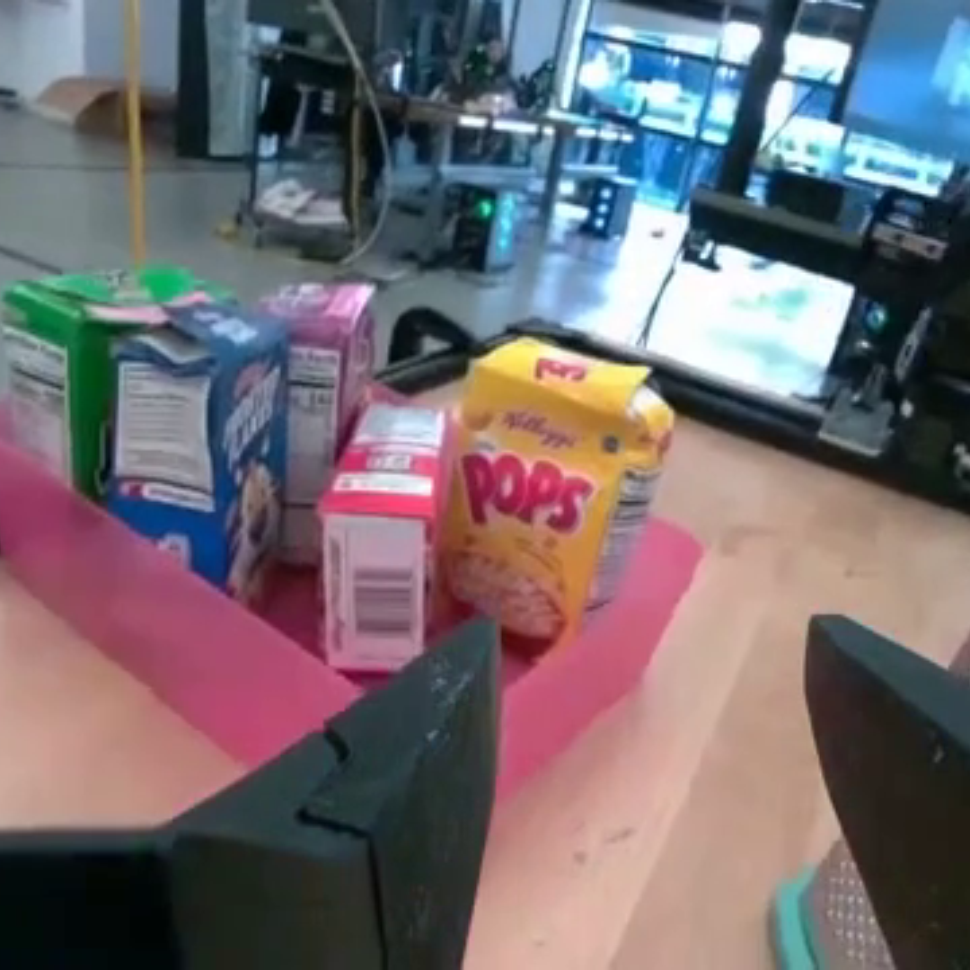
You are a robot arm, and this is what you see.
Input: What's the horizontal offset of the pink Raisin Bran box at column 324, row 308 from the tool tip in this view (m)?
Output: 0.113 m left
Input: Compute the distance along the gripper's forward axis from the finger tips to the pink Raisin Bran box at column 324, row 308. In m, please.
Output: 0.274 m
